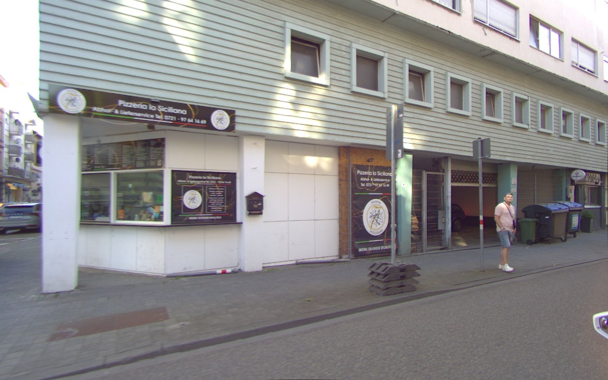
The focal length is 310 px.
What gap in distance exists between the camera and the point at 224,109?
21.3 feet

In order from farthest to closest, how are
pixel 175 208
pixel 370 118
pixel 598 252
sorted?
pixel 598 252, pixel 370 118, pixel 175 208

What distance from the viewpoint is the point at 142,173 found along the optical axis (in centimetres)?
818

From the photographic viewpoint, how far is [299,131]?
7271 mm

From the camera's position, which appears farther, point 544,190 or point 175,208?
point 544,190

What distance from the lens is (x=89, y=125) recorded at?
21.4ft

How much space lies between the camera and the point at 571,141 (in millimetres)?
14451

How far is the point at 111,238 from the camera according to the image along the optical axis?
690cm

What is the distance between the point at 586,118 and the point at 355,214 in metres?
14.7

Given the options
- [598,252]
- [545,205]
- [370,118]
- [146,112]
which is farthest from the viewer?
[545,205]

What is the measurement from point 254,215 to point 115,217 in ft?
10.1

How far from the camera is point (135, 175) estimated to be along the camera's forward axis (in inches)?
319

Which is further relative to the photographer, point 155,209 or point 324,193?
point 324,193

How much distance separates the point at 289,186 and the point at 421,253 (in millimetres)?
4269

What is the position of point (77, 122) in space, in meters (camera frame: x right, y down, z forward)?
(-4.18, -1.23, 5.69)

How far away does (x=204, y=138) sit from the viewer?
22.5 feet

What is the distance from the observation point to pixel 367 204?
881 cm

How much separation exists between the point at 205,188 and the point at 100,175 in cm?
300

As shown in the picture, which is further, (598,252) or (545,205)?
(545,205)

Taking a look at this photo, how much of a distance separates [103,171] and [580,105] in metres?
19.9

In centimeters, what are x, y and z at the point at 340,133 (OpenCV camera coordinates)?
(86, -143, 791)

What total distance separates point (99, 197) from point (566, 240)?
15.3 meters

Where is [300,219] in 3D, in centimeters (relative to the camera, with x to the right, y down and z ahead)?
(-15, 67, 801)
